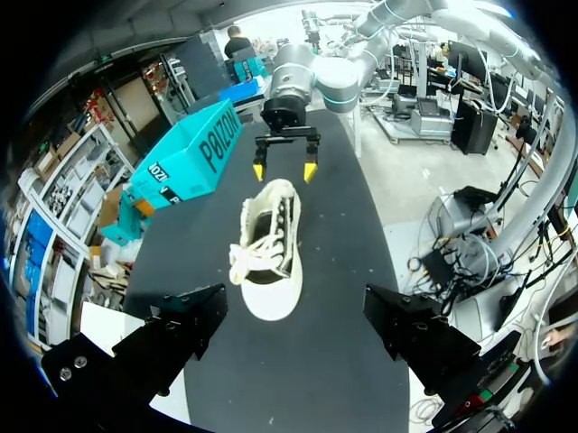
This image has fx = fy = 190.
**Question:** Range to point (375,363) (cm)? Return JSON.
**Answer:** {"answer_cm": 19.9}

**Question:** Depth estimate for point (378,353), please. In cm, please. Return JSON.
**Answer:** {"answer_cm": 20.8}

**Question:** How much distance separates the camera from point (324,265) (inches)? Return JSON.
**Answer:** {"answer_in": 12.3}

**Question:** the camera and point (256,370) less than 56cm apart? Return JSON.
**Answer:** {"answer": true}

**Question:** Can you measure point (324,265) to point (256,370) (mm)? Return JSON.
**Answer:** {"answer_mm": 211}

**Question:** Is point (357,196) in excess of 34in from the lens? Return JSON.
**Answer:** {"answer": false}

